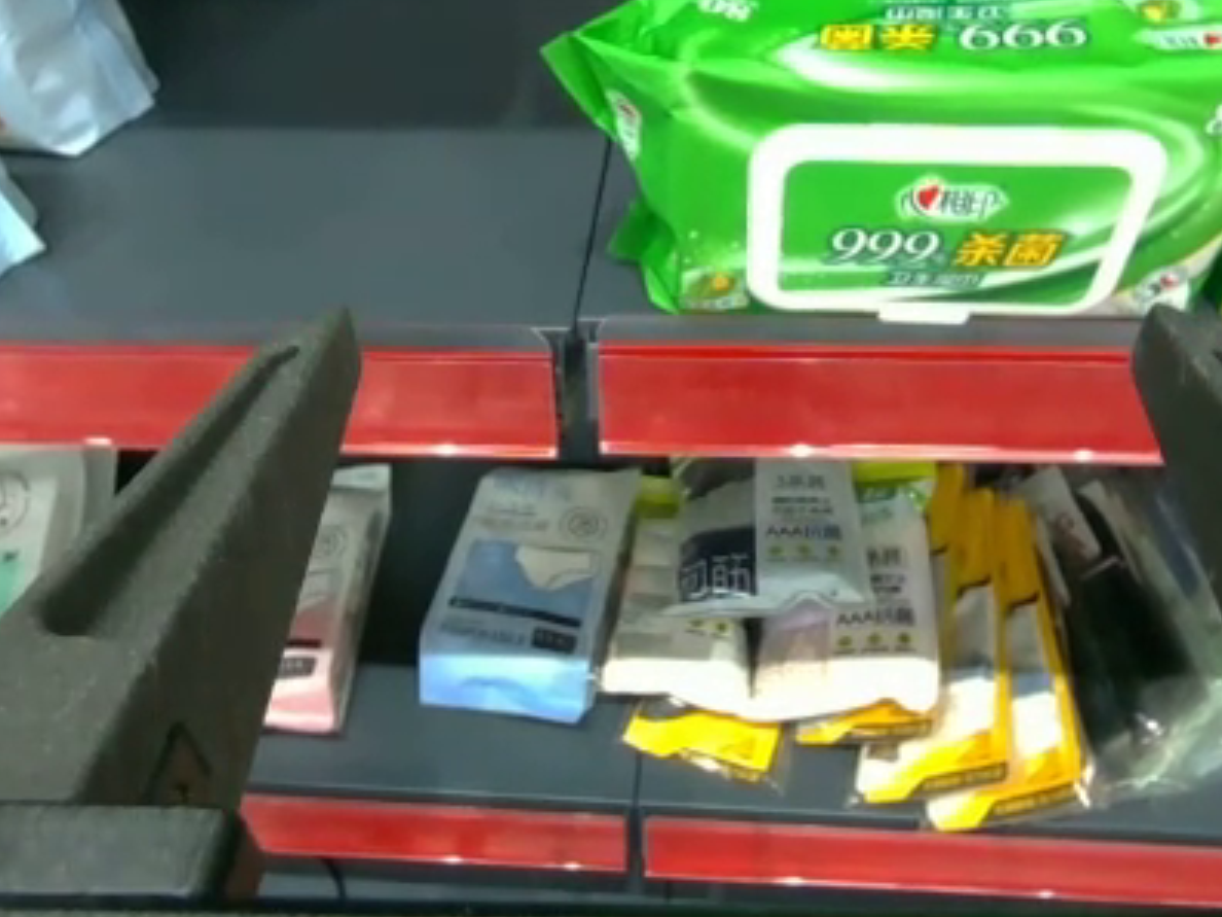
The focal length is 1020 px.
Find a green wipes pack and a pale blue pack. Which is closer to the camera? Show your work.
Green wipes pack: pixel (936, 146), depth ≈ 27.7 cm
Pale blue pack: pixel (513, 628), depth ≈ 68.2 cm
Compare the depths: 27.7 < 68.2
Closer: green wipes pack
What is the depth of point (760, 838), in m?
0.630
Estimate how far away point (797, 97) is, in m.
0.273
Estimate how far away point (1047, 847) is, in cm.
59.2
